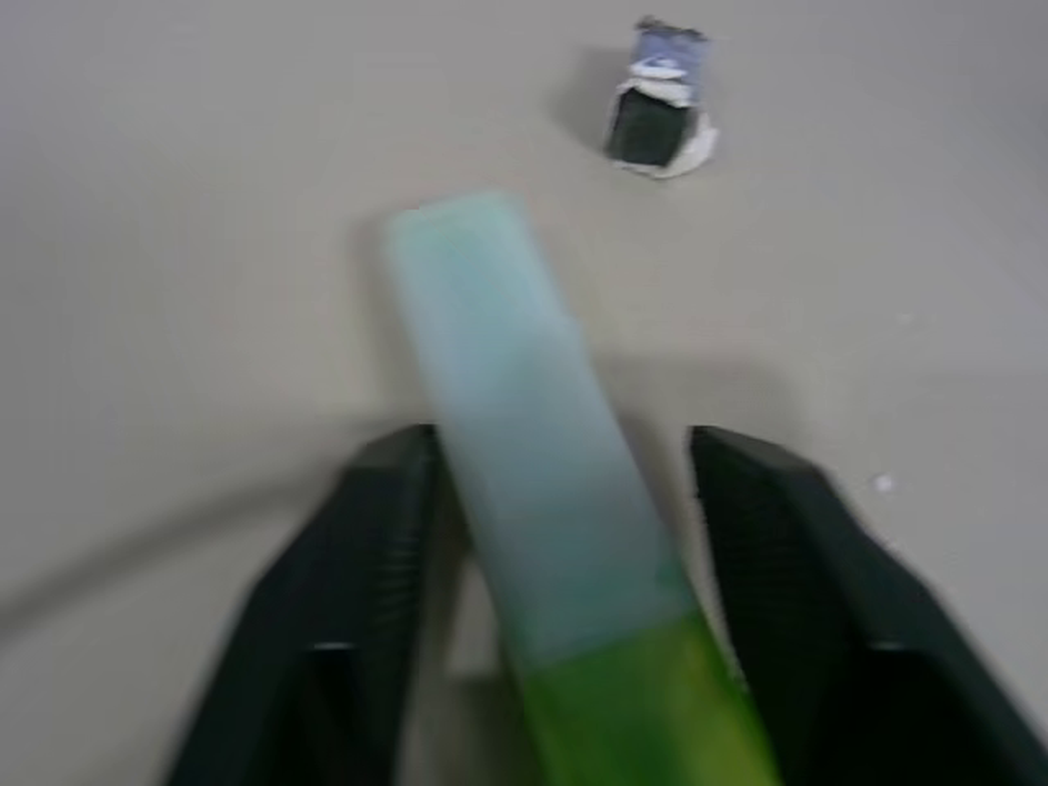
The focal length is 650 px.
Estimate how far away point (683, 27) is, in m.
0.162
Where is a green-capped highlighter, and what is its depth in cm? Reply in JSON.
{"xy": [634, 703], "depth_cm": 8.0}
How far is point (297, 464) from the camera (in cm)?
10.1
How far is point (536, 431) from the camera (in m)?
0.100
